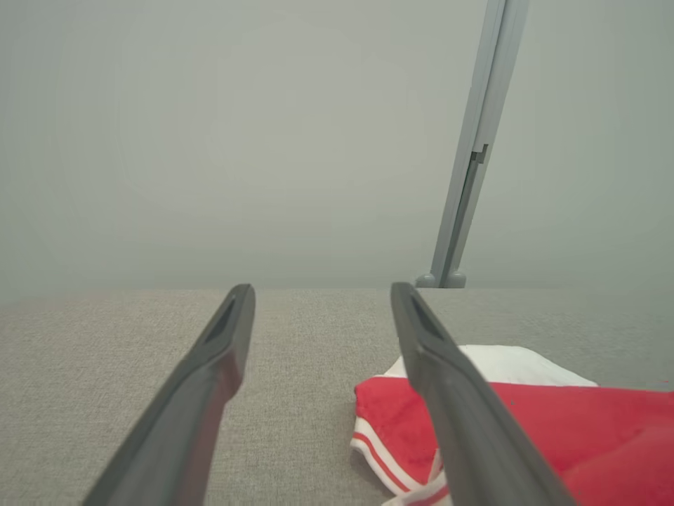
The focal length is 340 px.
the surface at <424, 429> depth (from camera) = 0.200 m
the surface at <169, 192> camera range = 0.602 m
the surface at <548, 194> compared to the surface at <443, 412>, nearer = The surface at <443, 412>
the surface at <232, 80> camera range = 0.543 m
excess range of the surface at <382, 235> relative to the surface at <411, 324> = 0.597 m
the surface at <443, 412> / the surface at <169, 192> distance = 0.634 m
the surface at <382, 235> → the surface at <232, 80> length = 0.371 m
